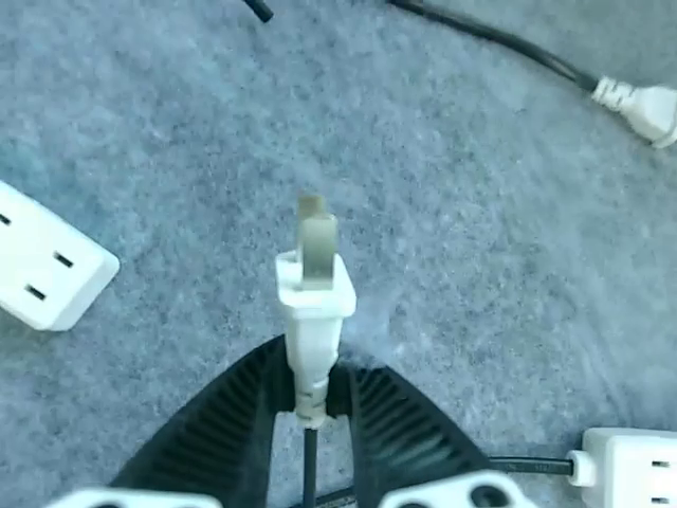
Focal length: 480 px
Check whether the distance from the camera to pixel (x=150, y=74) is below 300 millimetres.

Yes

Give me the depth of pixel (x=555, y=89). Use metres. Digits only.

0.195

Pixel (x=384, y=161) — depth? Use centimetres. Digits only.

18.0

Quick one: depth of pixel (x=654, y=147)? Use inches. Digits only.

7.9

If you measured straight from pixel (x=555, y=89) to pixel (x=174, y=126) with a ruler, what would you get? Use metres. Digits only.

0.149

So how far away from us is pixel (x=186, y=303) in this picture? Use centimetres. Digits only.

16.3

